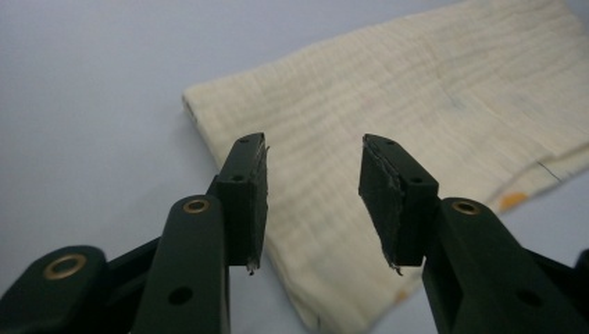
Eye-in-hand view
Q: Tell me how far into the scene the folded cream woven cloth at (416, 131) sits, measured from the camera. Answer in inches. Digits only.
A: 7.2
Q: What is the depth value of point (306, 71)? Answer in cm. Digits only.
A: 19.9
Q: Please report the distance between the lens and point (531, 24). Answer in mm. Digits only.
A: 258
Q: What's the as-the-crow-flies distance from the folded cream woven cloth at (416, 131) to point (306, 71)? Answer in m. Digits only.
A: 0.079
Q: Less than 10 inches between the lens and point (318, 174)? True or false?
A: true
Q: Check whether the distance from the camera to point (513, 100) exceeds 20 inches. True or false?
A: false
